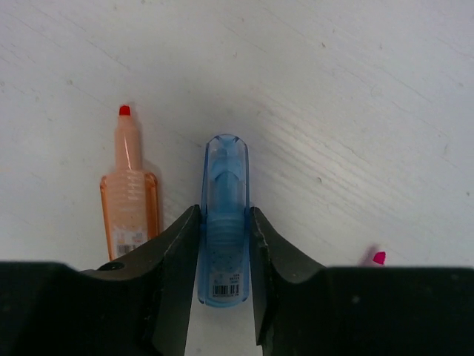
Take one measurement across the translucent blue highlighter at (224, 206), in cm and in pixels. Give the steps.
True size ≈ 8.3 cm
Edge pixels: (223, 306), (225, 135)
Apparent size = √((225 - 223)² + (306 - 135)²) = 171 px
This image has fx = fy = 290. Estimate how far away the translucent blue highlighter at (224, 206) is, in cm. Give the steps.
Depth = focal length · true size / apparent size = 290 · 8.3 / 171 = 14.1 cm
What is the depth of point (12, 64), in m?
0.142
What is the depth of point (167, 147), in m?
0.146
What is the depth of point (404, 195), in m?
0.149
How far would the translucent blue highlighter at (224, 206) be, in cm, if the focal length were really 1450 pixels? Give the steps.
Depth = focal length · true size / apparent size = 1450 · 8.3 / 171 = 70.4 cm
